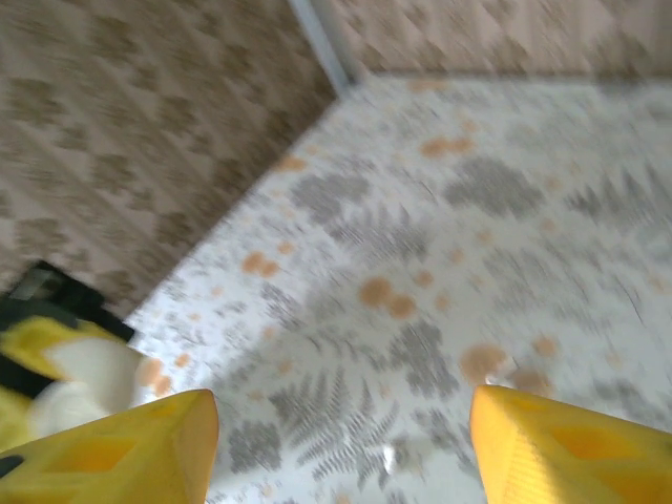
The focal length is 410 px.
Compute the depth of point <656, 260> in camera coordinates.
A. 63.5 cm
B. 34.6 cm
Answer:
B
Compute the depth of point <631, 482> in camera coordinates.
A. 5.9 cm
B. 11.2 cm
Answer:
A
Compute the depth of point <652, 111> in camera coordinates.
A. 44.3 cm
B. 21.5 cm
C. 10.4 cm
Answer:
A
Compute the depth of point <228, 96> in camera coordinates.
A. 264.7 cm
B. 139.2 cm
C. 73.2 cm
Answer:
C
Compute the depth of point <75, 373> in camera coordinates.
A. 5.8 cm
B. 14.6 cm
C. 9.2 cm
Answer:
B
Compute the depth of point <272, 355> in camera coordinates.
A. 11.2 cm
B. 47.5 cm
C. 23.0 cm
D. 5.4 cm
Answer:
B
